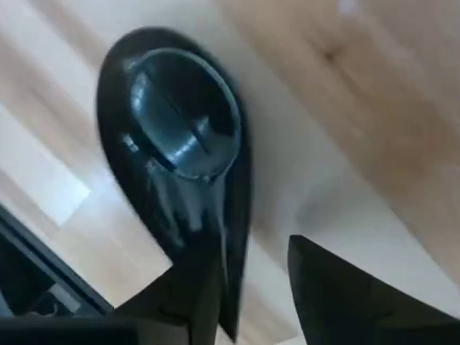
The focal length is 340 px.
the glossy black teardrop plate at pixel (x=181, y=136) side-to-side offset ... 2.3 cm left
